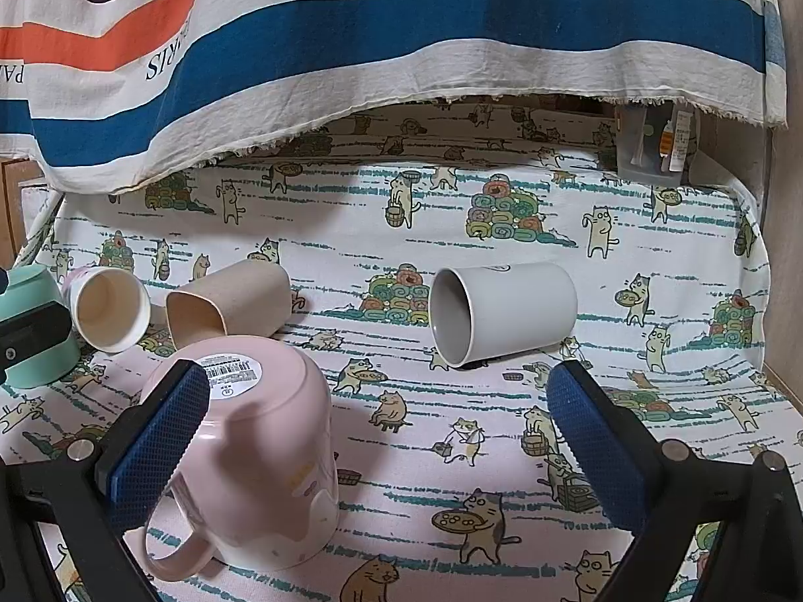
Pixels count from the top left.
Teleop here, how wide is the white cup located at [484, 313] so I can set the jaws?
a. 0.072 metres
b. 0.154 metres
a.
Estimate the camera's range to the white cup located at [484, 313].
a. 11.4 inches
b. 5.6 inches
a.
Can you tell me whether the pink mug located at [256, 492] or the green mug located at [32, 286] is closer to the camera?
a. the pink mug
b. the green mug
a.
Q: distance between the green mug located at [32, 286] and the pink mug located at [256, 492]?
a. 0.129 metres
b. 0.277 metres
b.
